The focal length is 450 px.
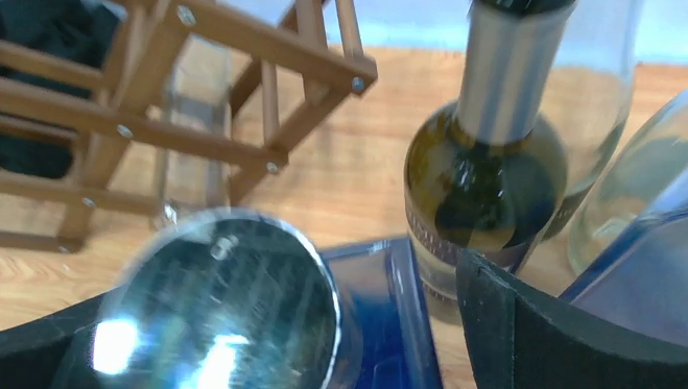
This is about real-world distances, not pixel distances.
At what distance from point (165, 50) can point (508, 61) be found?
0.625 ft

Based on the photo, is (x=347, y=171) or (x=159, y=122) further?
(x=347, y=171)

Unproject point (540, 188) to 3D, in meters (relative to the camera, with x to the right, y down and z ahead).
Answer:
(0.083, -0.003, 0.188)

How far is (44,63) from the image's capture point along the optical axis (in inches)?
14.87

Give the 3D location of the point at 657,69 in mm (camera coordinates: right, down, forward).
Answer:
(307, -123, 434)

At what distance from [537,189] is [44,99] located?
267 millimetres

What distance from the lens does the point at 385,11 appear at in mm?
502

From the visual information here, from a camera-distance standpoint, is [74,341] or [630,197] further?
[630,197]

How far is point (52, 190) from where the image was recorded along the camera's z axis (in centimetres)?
34.2

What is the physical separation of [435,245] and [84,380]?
0.165m

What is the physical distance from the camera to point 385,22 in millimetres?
513

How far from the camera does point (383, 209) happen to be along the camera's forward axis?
1.345 feet

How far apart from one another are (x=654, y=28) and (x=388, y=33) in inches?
10.53

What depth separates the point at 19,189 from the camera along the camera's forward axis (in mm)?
333

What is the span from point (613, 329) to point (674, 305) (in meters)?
0.062

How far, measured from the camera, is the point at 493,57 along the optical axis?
0.446 feet

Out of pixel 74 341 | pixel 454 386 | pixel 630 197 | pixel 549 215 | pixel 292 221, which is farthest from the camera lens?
pixel 292 221

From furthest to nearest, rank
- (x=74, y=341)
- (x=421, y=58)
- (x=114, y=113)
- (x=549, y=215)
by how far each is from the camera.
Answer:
(x=421, y=58), (x=114, y=113), (x=549, y=215), (x=74, y=341)

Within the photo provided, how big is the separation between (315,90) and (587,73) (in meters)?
0.155

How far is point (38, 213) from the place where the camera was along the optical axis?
1.545ft

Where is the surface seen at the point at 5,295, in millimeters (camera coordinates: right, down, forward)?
(-325, 97, 429)

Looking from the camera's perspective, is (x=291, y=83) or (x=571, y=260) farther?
(x=291, y=83)

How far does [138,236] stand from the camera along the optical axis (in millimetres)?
437
